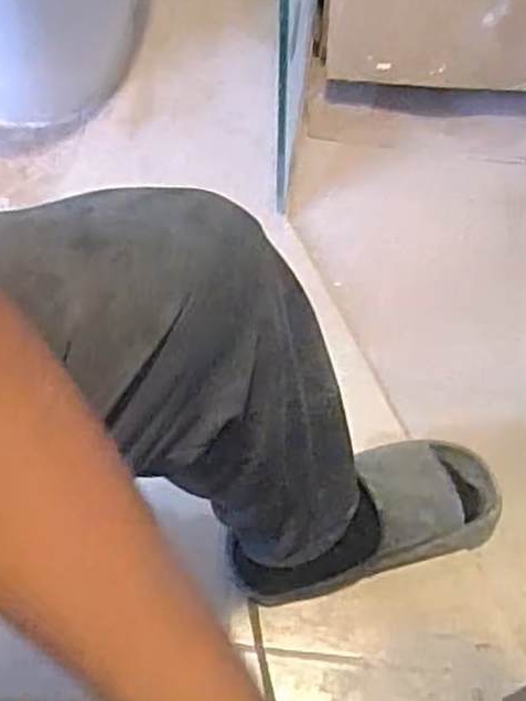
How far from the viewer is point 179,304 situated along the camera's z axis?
37.6cm

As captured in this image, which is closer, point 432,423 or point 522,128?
point 432,423

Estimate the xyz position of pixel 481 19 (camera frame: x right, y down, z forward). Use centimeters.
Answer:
(31.3, -47.6, 107.7)

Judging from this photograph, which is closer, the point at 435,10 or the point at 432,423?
the point at 432,423

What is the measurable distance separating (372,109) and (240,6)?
0.34 m

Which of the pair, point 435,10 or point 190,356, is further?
point 435,10

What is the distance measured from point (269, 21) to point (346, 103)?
23.8 centimetres

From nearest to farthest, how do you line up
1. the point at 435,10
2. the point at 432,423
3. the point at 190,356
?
1. the point at 190,356
2. the point at 432,423
3. the point at 435,10

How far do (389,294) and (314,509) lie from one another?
0.47 m

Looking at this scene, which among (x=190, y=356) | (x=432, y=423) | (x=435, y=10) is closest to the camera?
(x=190, y=356)

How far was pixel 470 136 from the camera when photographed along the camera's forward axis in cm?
114.5

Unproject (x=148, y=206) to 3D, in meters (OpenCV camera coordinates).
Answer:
(-0.058, -0.074, 0.400)

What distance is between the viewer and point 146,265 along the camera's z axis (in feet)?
1.24

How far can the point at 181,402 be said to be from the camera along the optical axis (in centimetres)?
42.8

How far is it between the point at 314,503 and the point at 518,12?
0.79 meters

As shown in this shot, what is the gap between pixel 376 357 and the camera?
100.8 centimetres

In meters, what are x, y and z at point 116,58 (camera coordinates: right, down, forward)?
(-0.248, -0.497, 1.312)

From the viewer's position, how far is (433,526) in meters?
0.77

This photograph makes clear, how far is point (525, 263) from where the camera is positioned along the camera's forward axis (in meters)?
1.04

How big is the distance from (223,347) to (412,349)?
2.038 ft

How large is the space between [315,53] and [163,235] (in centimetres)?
91.0

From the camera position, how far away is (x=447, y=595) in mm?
811

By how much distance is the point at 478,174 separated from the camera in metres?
1.12
